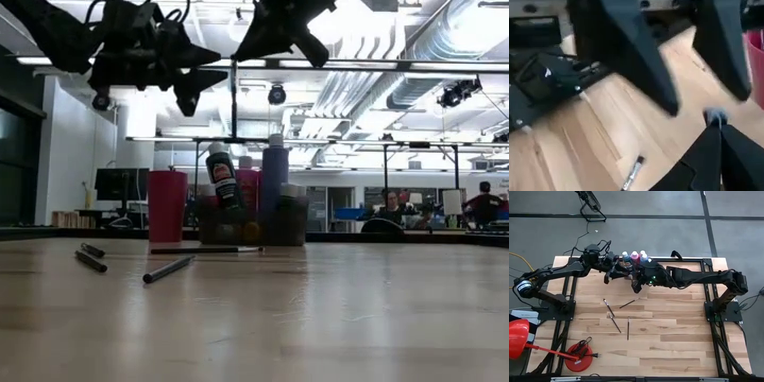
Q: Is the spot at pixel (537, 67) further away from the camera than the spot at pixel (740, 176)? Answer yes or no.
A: Yes
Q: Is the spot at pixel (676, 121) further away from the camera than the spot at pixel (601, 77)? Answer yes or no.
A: No
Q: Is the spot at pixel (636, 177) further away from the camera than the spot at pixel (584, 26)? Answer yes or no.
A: Yes
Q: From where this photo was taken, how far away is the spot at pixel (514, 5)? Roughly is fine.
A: Approx. 0.16 m
